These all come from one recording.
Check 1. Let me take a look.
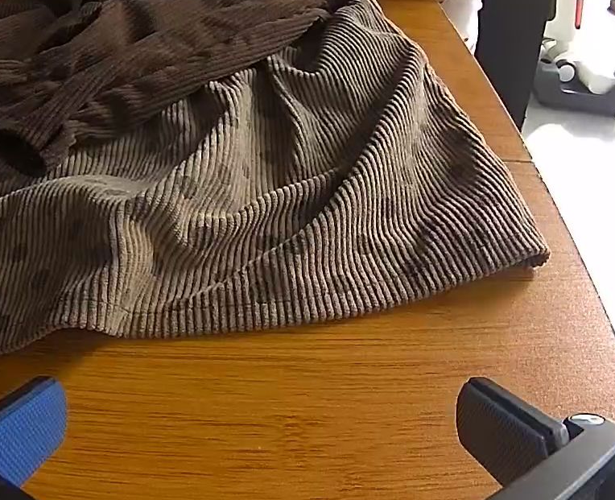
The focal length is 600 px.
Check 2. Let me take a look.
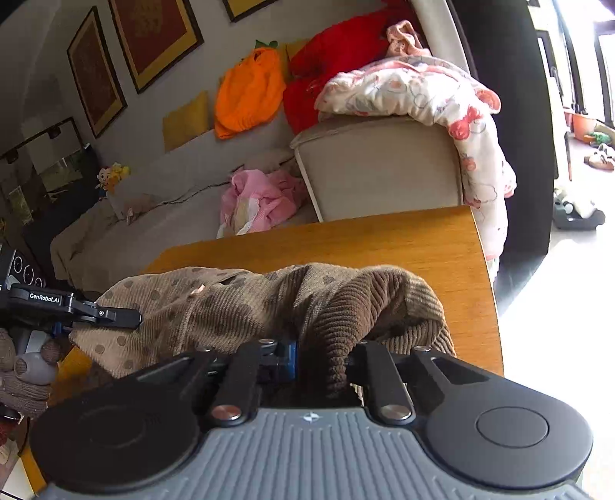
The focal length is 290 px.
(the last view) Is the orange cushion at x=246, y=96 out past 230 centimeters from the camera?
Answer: no
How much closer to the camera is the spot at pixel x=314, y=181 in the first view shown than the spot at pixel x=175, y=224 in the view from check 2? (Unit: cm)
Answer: 71.1 centimeters
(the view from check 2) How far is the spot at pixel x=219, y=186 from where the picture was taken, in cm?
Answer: 118.5 centimeters
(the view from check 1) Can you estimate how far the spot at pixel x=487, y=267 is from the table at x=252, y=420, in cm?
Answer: 11.2 centimeters
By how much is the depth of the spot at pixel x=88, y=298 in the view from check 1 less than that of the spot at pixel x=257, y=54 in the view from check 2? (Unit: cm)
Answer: 79.7 centimeters
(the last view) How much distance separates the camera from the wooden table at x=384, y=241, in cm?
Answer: 32.6 centimeters
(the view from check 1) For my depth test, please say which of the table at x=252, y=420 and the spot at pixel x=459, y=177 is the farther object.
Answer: the spot at pixel x=459, y=177
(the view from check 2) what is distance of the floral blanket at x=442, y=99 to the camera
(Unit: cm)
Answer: 26.8 centimeters
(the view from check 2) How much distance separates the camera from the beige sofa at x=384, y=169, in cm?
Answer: 38.0 centimeters
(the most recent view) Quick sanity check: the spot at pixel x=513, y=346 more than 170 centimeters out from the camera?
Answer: no
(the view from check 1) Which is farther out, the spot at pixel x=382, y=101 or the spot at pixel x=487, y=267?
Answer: the spot at pixel x=382, y=101
